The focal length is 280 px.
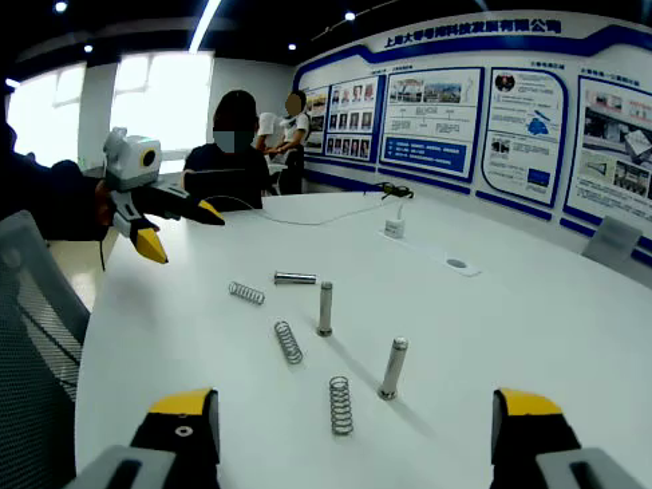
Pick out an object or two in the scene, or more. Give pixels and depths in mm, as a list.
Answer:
- spring [339, 405]: 186 mm

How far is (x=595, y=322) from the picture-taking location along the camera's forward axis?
0.293m

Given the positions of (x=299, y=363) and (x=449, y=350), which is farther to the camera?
(x=449, y=350)

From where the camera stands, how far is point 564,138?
134.4 cm

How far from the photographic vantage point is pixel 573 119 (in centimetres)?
124.0

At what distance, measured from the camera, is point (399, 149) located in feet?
9.014

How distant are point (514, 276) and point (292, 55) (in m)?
5.303

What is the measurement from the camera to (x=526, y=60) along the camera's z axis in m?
1.414

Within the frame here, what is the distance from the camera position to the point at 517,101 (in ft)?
5.211

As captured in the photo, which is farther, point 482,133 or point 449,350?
point 482,133

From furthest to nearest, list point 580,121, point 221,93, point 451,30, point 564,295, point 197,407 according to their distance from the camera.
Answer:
point 221,93 > point 451,30 > point 580,121 > point 564,295 > point 197,407

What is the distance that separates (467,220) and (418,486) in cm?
89.8

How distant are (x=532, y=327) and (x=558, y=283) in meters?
0.244

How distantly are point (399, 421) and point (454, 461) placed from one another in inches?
2.16

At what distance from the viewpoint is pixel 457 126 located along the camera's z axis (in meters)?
2.122

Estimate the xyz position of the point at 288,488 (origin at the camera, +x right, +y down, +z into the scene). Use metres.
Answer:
(-0.028, 0.148, 0.125)

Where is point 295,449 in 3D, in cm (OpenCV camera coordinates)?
(-2.5, 13.8, 15.4)

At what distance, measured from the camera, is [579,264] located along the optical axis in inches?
22.26
